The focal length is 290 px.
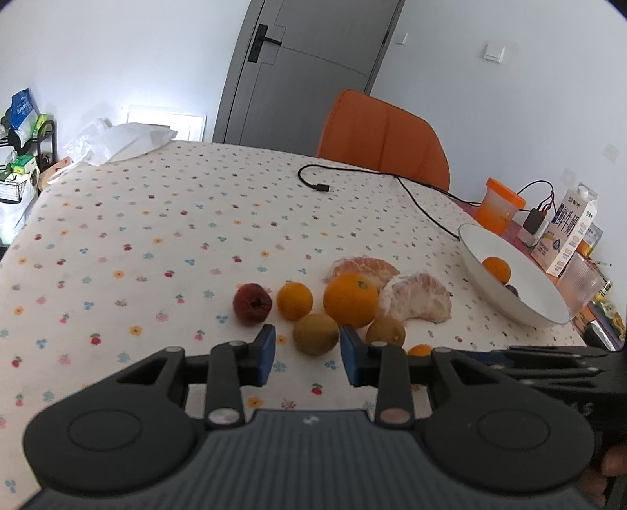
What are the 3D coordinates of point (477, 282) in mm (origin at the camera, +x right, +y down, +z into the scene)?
(197, 24, 305)

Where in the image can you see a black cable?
(411, 197)

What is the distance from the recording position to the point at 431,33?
1121mm

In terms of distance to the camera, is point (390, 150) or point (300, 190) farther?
point (390, 150)

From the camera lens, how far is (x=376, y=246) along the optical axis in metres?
0.316

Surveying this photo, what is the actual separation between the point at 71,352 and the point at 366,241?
294 mm

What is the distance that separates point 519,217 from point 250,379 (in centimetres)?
112.2

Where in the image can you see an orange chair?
(386, 137)

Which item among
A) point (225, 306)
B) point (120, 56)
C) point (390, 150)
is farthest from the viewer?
point (120, 56)

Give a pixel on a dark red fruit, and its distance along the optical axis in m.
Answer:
(252,303), 0.172 m

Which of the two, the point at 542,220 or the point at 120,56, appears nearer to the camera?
the point at 542,220

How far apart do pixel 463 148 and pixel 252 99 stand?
3.771 ft

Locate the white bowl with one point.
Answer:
(521, 300)

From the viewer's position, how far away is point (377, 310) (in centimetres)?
19.9

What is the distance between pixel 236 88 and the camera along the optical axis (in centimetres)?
137.6

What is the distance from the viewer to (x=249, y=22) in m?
1.141

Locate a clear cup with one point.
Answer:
[582,283]

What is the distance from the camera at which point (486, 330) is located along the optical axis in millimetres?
253

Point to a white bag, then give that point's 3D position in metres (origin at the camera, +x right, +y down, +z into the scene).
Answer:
(125,143), at (-0.233, -0.149, 0.292)

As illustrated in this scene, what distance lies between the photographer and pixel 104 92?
3.564ft

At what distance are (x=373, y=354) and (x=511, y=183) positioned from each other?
112.9 centimetres

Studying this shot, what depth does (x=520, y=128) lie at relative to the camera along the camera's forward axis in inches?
31.91

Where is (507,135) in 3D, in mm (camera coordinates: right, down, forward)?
(775, -498, 873)
